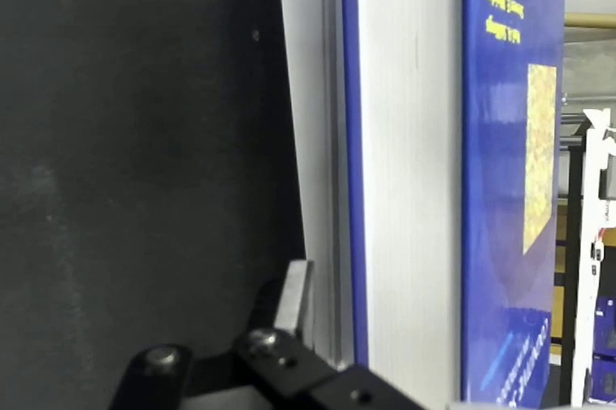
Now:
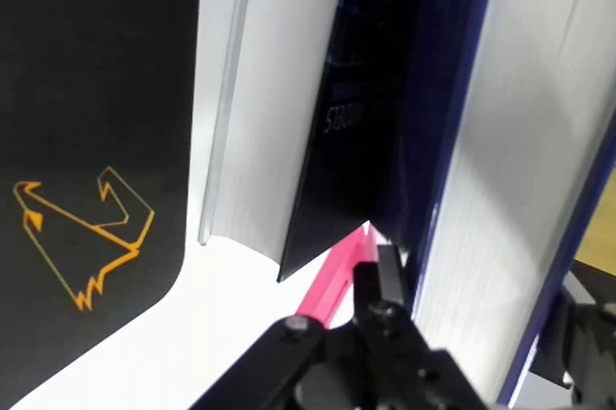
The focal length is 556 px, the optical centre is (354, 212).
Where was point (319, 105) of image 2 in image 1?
hidden
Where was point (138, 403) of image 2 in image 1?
out of view
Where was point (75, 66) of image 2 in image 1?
[218, 308]
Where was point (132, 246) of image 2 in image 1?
out of view
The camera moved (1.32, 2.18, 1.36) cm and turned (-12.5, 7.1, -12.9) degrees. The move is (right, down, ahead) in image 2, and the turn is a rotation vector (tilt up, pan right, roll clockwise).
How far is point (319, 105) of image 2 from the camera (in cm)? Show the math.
In image 1: hidden, so can't triangulate
Depth ≈ 22.2 cm
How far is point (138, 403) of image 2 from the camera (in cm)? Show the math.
In image 1: out of view, so can't triangulate
Depth ≈ 26.8 cm
